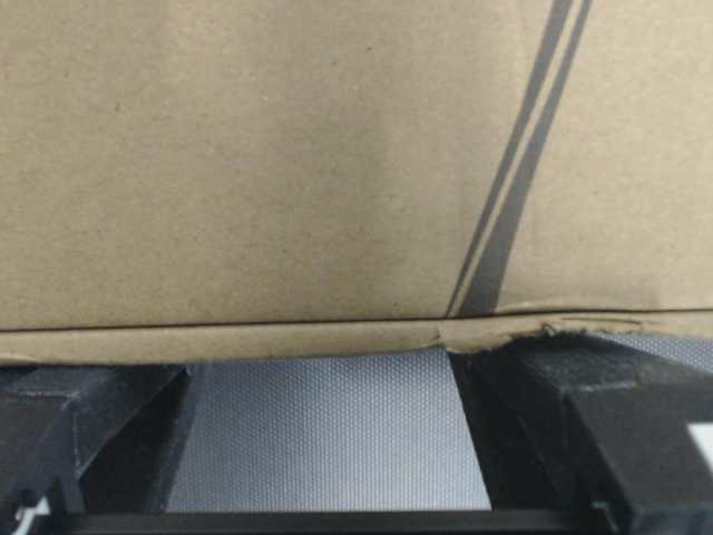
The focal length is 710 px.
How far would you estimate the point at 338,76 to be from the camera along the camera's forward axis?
0.282 feet

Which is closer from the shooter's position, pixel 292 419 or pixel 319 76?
pixel 319 76

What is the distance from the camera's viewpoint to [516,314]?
108mm

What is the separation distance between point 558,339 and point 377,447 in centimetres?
6.6

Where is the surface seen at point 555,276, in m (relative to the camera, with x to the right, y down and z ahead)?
(0.032, 0.002, 0.107)

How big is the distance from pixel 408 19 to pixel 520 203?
0.087 feet

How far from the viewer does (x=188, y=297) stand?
10.5 cm

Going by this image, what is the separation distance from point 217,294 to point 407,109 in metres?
0.040

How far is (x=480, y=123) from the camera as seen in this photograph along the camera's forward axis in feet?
0.287

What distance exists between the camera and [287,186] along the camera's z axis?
8.8cm

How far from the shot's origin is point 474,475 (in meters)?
0.175

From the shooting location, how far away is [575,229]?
0.091 metres

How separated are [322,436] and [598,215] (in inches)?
3.65

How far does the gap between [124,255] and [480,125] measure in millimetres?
54

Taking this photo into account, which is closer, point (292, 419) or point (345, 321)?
point (345, 321)

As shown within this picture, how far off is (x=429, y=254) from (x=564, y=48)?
3.0 cm

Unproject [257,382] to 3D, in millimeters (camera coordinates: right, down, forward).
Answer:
(-20, 27, 162)

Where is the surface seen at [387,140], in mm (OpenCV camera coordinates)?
(5, -15, 87)

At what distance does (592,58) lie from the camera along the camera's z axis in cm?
8.7

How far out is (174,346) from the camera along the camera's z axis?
10.5 cm

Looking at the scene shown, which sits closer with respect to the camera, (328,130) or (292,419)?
(328,130)
